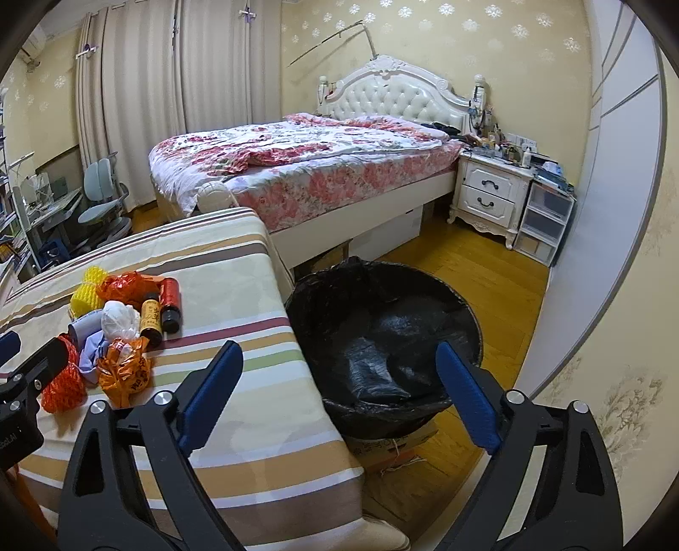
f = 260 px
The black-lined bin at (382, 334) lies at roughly forty-three centimetres from the camera.
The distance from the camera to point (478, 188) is one hundred fifty-four centimetres.
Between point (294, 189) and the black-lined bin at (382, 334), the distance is fifty-eight centimetres.
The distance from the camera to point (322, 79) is two hundred forty-five centimetres.
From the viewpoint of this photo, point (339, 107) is two hundred forty-six centimetres away.
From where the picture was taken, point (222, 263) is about thirty-two centimetres away.
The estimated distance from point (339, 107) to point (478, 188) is one hundred eighty-two centimetres.
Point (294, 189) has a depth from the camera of eighty-two centimetres.
